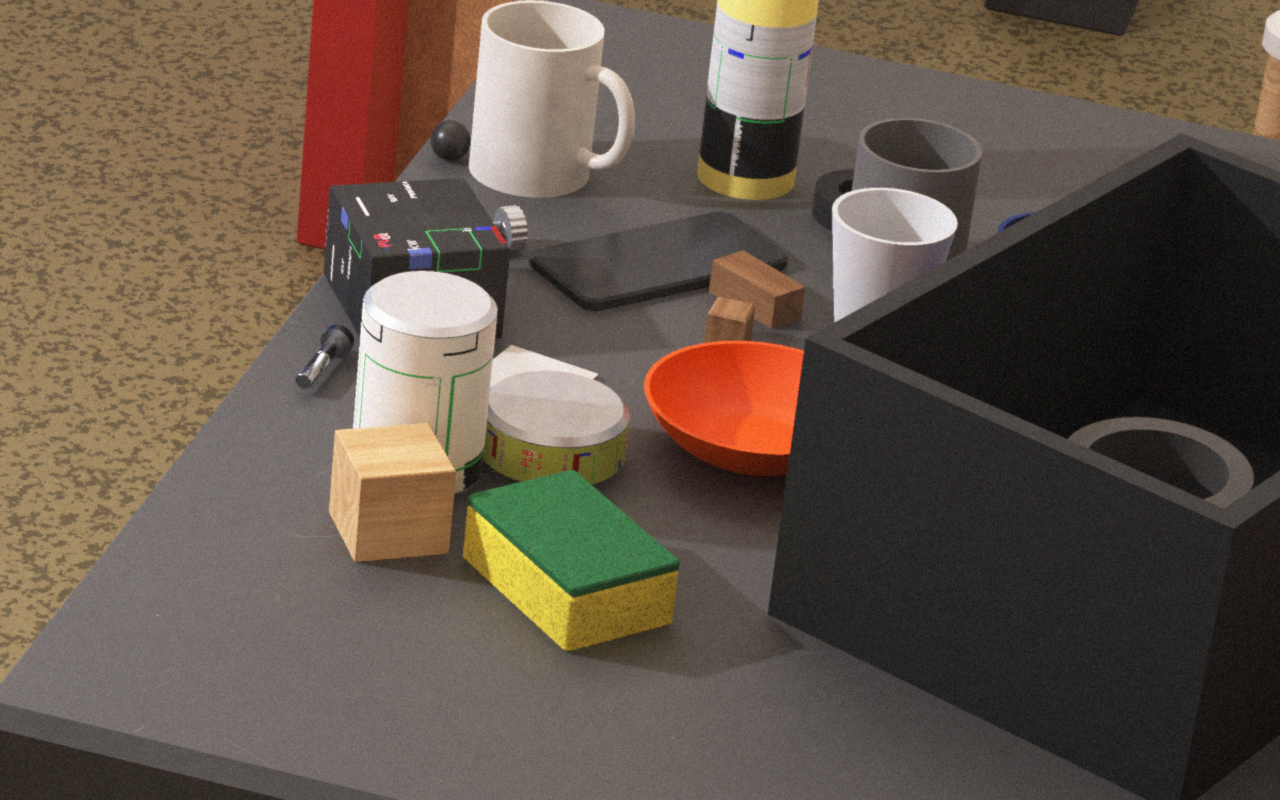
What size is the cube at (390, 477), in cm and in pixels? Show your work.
Actual span ~ 7.3 cm
Opposite edges: (387, 426), (397, 557)
Span in the image = sqrt((397 - 387)**2 + (557 - 426)**2) = 131 px
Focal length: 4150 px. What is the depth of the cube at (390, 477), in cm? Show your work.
Distance from the camera = focal length * actual span / span in the image = 4150 * 7.3 / 131 = 231.3 cm
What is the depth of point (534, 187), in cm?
265.6
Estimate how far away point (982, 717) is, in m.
2.173
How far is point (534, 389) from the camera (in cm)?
236.4
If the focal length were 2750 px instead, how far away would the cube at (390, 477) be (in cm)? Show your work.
Distance from the camera = focal length * actual span / span in the image = 2750 * 7.3 / 131 = 153.2 cm
